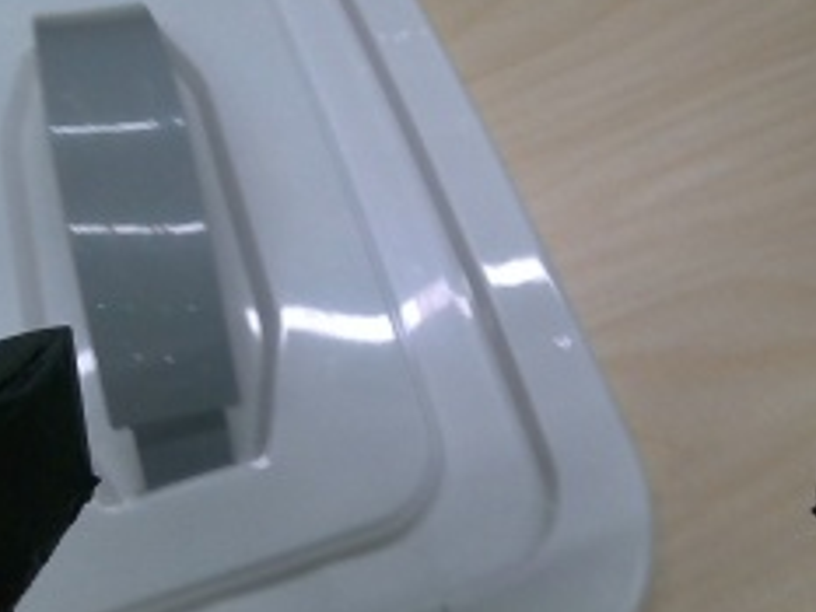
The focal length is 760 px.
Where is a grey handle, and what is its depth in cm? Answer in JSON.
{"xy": [141, 250], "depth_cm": 13.4}
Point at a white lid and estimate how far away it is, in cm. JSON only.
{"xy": [520, 424], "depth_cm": 15.4}
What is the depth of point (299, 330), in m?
0.162
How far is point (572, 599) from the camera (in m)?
0.136
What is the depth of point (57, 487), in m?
0.080
